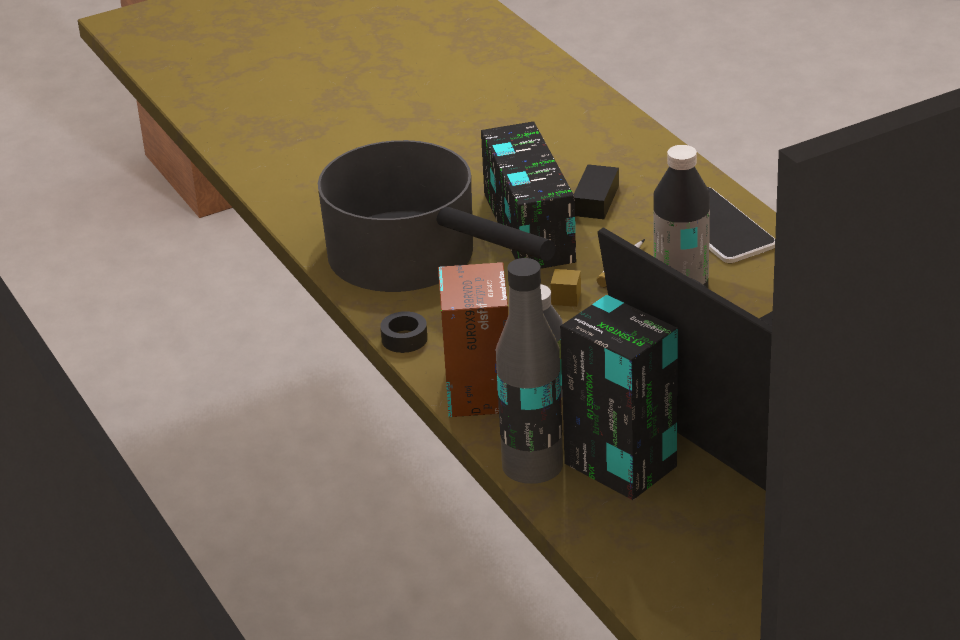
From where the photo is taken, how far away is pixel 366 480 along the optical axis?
348.0 centimetres

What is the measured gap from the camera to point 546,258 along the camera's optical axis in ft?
7.098

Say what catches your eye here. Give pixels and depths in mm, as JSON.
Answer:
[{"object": "box", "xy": [472, 335], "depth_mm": 2072}]

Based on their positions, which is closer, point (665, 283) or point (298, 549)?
point (665, 283)

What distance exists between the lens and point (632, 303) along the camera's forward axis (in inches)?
79.48

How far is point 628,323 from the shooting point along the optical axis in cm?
196.0

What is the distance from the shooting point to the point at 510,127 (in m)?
2.426

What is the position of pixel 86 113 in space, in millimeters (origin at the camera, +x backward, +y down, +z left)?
(-4552, -445, 849)

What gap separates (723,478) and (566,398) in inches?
6.76

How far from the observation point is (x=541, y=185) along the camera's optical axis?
231.8cm

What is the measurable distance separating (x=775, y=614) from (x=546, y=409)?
1.507ft

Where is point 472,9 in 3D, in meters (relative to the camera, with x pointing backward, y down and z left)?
(-2.873, -0.423, 0.010)

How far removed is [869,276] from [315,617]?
1.908 meters

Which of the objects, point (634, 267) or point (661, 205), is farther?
point (661, 205)

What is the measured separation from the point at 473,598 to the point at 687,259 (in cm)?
112.7

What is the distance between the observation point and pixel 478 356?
6.846ft

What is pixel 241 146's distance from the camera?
8.521 ft

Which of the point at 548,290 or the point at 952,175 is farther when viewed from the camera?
the point at 548,290
